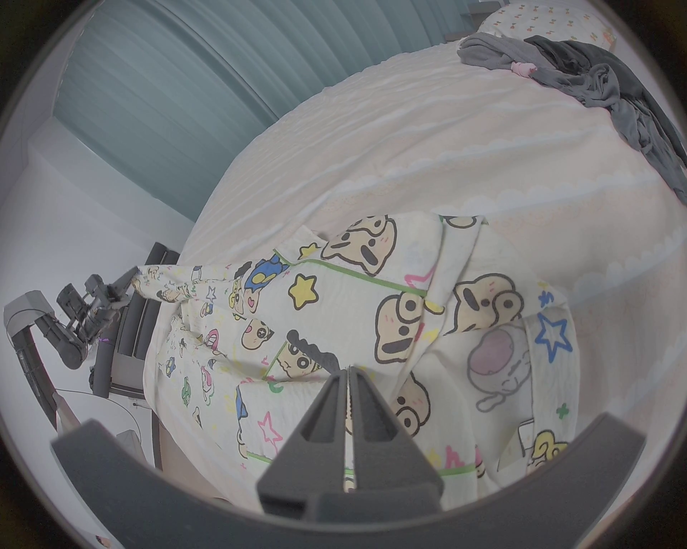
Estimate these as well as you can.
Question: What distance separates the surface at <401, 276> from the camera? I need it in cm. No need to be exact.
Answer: 9 centimetres

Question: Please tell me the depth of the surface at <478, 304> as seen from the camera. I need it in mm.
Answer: 86 millimetres

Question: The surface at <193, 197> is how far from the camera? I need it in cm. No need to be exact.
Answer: 165 centimetres

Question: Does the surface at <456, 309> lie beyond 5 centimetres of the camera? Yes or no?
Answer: Yes

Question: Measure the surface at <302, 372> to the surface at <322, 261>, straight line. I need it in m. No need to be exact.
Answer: 0.08 metres

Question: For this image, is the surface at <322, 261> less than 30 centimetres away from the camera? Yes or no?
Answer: Yes

